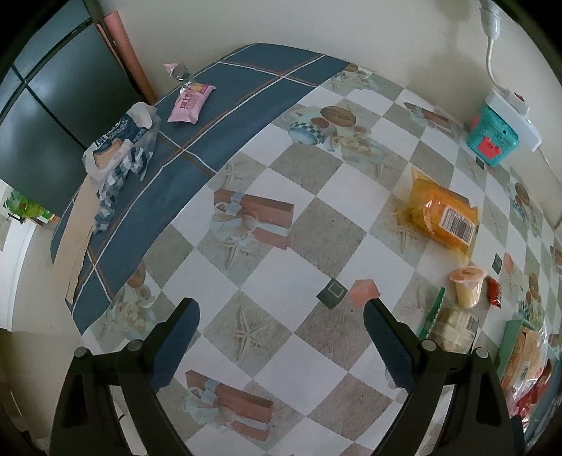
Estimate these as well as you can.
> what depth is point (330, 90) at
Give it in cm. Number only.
28.2
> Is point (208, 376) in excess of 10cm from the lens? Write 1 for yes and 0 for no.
1
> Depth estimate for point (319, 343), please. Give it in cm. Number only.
18.0
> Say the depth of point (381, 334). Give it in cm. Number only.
8.7
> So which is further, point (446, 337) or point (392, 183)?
point (392, 183)
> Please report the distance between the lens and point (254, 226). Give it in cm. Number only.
22.0
